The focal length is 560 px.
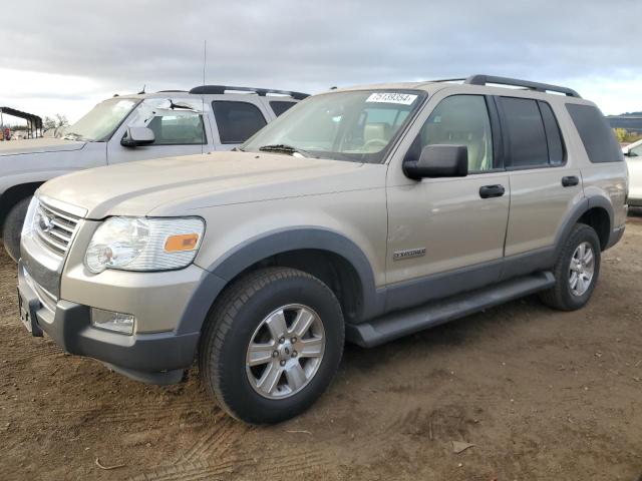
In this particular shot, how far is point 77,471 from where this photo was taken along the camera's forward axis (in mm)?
2572

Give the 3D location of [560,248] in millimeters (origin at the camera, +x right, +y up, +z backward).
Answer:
(1981, -62, -4648)

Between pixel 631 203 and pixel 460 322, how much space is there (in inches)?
283

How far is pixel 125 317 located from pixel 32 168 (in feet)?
12.7

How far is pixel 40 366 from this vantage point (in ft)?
11.8

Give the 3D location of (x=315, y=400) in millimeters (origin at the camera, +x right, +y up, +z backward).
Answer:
(-31, -888, -3117)

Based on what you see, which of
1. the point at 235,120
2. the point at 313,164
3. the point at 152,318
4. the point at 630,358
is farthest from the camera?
the point at 235,120

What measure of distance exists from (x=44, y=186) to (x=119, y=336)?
137 cm

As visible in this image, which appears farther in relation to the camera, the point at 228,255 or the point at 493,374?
the point at 493,374

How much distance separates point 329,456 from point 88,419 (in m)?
1.32

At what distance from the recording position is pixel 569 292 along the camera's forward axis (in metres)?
4.87

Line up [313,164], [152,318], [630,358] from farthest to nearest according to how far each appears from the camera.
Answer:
[630,358], [313,164], [152,318]

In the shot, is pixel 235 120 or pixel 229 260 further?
pixel 235 120

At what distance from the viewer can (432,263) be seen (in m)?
3.55

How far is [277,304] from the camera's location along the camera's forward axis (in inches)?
110

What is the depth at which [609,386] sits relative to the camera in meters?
3.56

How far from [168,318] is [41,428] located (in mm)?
1083

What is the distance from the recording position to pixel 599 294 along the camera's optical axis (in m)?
5.57

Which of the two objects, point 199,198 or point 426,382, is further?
point 426,382

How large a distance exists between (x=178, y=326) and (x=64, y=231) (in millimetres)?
814

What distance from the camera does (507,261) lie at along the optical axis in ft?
13.5

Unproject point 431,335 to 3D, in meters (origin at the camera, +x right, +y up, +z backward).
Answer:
(0.85, -0.73, -4.32)

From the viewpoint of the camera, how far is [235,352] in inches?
105
